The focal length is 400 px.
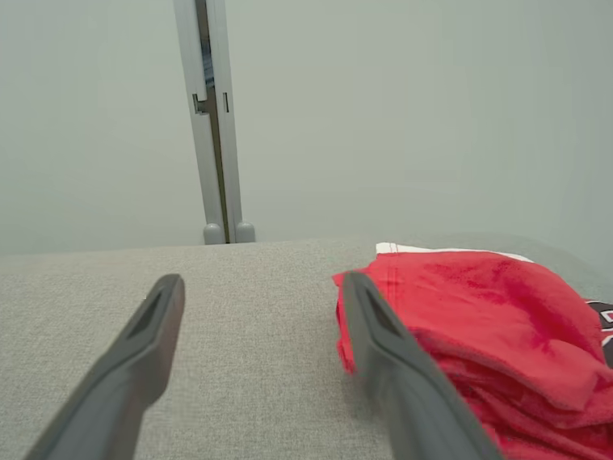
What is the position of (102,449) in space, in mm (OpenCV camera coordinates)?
(-33, 36, 59)

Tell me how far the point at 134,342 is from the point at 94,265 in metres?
0.399

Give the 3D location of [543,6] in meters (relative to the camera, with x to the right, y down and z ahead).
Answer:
(0.388, -0.368, 0.725)

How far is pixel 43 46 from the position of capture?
0.675m

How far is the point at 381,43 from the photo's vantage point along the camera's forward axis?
28.68 inches

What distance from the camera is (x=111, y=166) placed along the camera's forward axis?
77.5 centimetres

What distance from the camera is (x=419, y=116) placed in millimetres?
785

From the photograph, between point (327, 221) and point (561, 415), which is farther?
point (327, 221)

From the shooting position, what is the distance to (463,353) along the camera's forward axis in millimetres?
213

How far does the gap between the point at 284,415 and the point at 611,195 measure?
0.902 m

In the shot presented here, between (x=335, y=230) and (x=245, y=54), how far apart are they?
38.6 cm

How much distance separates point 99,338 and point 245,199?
0.545 m

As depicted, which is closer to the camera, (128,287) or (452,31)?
(128,287)

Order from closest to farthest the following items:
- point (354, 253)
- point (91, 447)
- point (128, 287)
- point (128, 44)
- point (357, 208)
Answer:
point (91, 447)
point (128, 287)
point (354, 253)
point (128, 44)
point (357, 208)

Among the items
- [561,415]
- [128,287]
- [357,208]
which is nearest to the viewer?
[561,415]

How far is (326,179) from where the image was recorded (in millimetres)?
821

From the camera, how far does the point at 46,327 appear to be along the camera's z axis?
0.316m

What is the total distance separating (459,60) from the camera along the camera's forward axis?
0.750 meters

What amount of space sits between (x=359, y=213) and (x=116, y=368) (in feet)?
2.625

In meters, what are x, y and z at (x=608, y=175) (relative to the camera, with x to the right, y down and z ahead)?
(0.585, -0.106, 0.859)

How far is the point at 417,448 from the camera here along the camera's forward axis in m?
0.064

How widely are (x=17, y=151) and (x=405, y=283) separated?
2.695 ft

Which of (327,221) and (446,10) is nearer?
(446,10)
